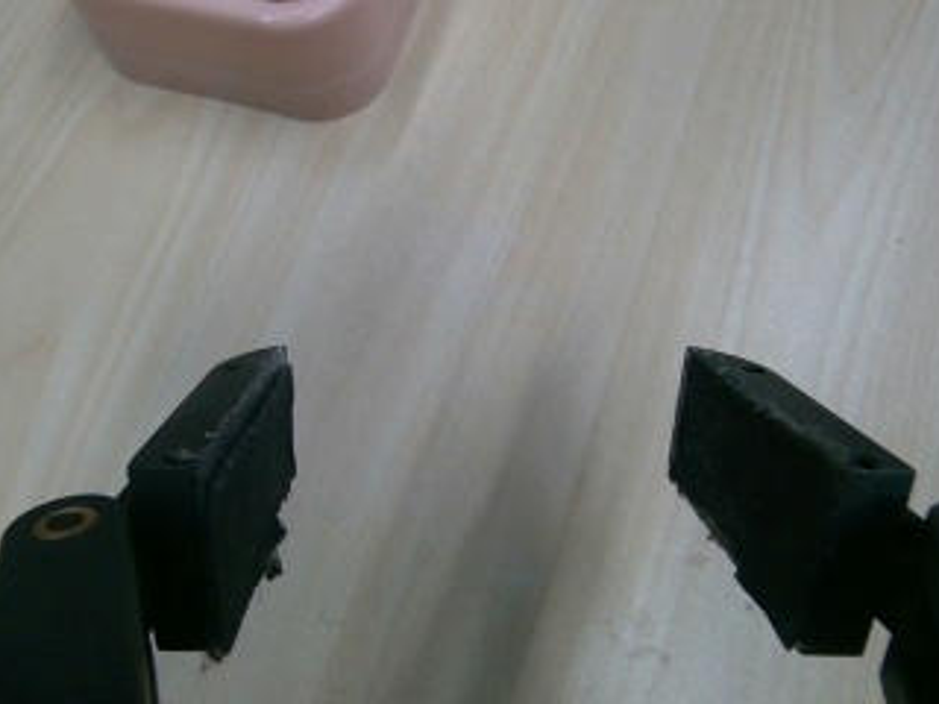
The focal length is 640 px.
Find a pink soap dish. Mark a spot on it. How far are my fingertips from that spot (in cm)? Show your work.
Where the fingertips would meet: pixel (482, 394), depth ≈ 11.4 cm
Pink soap dish: pixel (291, 57), depth ≈ 14.9 cm
Forward = object depth − fingertip depth = 14.9 − 11.4 = 3.5 cm
Right of the fingertips ≈ -4.2 cm
Down from the fingertips ≈ -7.7 cm
Straight-line distance = √(forward² + right² + down²) = √(3.5² + (-4.2)² + (-7.7)²) = 9.4 cm
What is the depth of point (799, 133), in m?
0.164
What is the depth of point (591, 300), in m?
0.156
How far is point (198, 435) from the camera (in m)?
0.073
